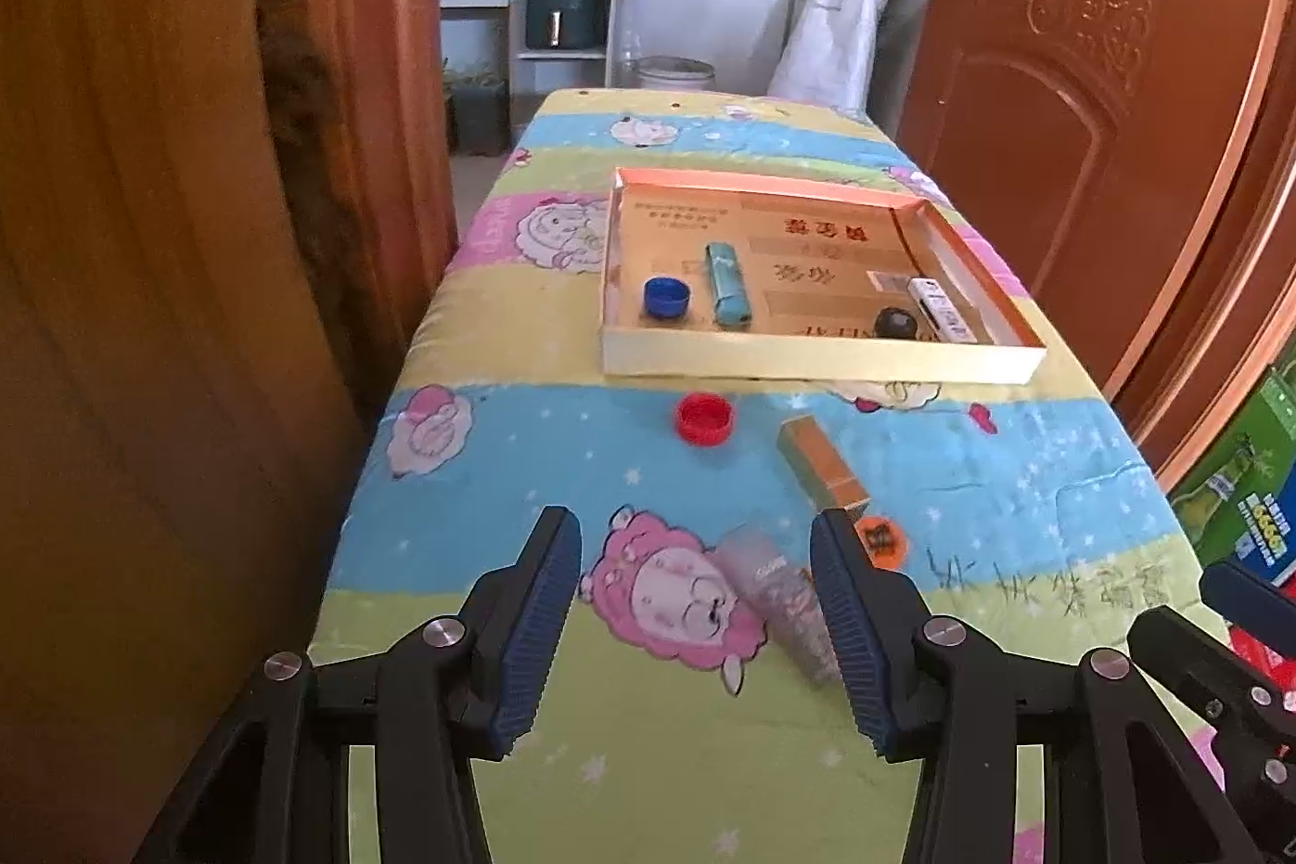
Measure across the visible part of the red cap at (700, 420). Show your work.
True size ~ 3.3 cm
Endpoints: (673, 420), (735, 420)
Apparent size = 735 - 673 = 62 px
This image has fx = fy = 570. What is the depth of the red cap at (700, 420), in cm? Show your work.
Depth = focal length * true size / apparent size = 570 * 3.3 / 62 = 30.3 cm
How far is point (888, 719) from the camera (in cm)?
6.5
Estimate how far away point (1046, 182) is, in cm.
76.1
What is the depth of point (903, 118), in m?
1.196
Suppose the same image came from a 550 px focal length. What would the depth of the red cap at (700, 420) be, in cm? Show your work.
Depth = focal length * true size / apparent size = 550 * 3.3 / 62 = 29.3 cm
